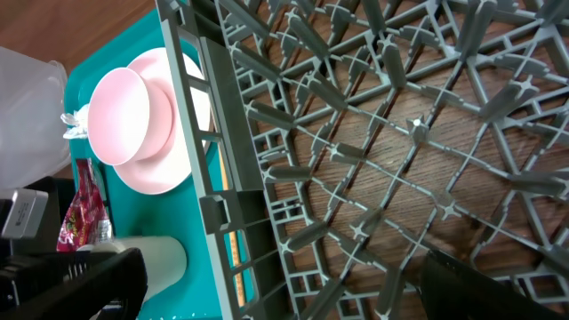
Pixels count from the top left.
**Question:** I need the 3D location of the cup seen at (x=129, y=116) in the camera's coordinate frame (x right, y down, z forward). What is it in inches?
**Answer:** (-7.8, -2.1, 14.7)

